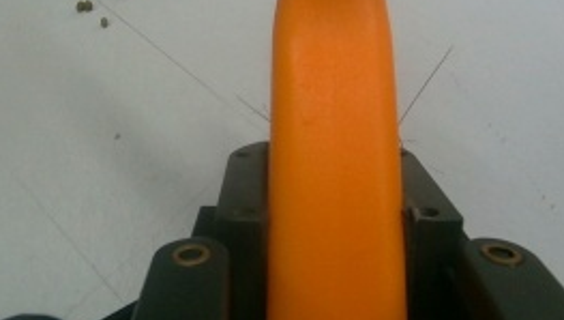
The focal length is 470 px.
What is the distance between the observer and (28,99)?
22.9 centimetres

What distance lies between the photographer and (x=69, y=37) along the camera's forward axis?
247mm

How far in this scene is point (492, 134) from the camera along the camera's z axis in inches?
8.51

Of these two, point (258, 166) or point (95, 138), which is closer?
point (258, 166)

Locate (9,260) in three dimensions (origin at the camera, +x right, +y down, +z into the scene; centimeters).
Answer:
(-11.3, 4.2, 19.1)

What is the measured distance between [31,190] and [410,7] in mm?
211

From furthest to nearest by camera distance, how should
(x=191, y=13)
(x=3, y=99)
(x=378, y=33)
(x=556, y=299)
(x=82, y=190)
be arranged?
(x=191, y=13) → (x=3, y=99) → (x=82, y=190) → (x=378, y=33) → (x=556, y=299)

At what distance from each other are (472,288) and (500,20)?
223 millimetres

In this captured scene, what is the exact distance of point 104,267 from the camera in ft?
0.620

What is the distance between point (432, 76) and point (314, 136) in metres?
0.170

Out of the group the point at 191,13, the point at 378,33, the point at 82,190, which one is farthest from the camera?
the point at 191,13

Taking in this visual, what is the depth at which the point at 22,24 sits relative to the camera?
252mm

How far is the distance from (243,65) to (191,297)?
0.186 metres

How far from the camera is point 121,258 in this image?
0.190 m

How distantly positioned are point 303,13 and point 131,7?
200 mm

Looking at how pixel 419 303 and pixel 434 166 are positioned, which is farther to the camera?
pixel 434 166

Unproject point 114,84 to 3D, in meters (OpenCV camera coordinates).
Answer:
(-0.084, -0.038, 0.232)

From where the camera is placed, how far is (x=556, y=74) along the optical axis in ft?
0.759

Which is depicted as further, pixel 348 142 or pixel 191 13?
pixel 191 13

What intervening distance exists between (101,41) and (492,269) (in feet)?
0.759

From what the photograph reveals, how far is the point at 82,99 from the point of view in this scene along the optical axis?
8.98 inches

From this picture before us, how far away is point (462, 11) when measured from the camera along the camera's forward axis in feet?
0.825

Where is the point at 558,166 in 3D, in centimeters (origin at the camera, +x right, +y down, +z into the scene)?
(12.3, 0.3, 20.8)
